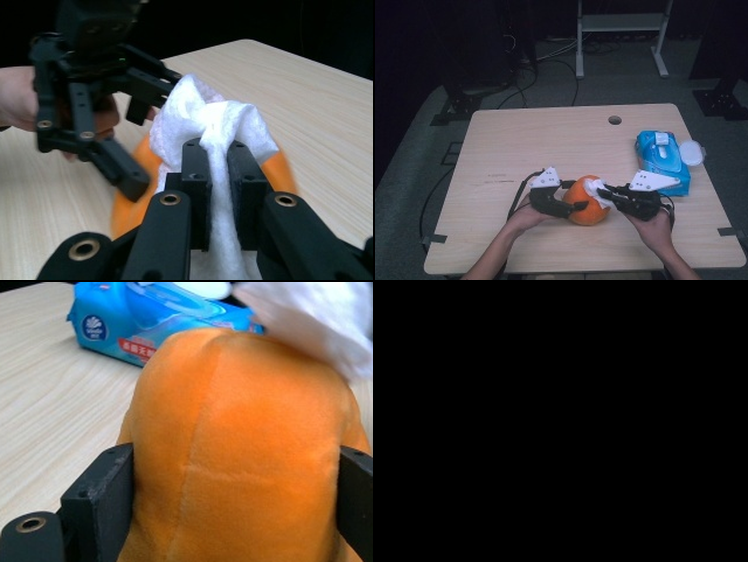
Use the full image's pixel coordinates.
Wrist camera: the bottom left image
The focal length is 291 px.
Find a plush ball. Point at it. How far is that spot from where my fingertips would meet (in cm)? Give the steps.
Where the fingertips would meet: pixel (229, 462), depth ≈ 11.4 cm
Plush ball: pixel (235, 476), depth ≈ 7.1 cm
Forward = object depth - fingertip depth = 7.1 - 11.4 = -4.3 cm
Right of the fingertips ≈ -0.2 cm
Down from the fingertips ≈ 0.1 cm
Distance = √(forward² + right² + down²) = √((-4.3)² + (-0.2)² + 0.1²) = 4.3 cm
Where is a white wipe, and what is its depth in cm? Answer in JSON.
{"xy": [314, 316], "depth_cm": 8.1}
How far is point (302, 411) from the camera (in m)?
0.076
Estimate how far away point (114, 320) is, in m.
0.305
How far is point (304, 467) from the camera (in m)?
0.073
